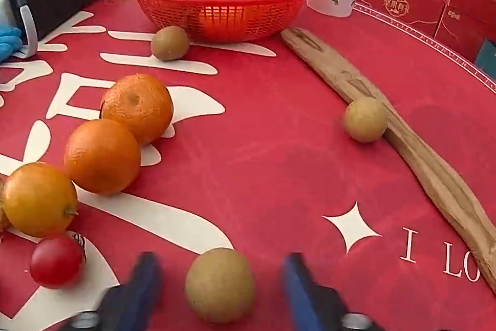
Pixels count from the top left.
The round yellow-brown fruit at (219, 288) is roughly 1.0 in across.
From the long wooden stick at (449, 192) to the red basket at (208, 17) it is 7.5 in.
The estimated depth of the long wooden stick from the camera is 5.6 in.
